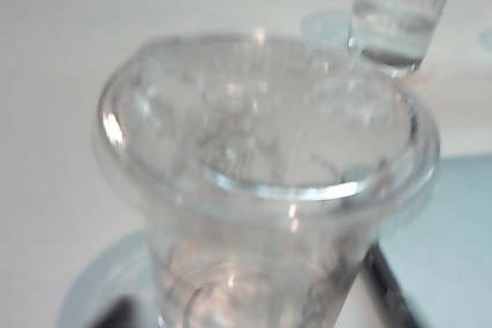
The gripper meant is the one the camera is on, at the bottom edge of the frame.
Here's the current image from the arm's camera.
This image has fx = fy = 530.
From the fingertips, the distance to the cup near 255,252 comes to 4.2 centimetres.
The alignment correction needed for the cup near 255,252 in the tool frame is 0.7 centimetres left and 2.0 centimetres down.
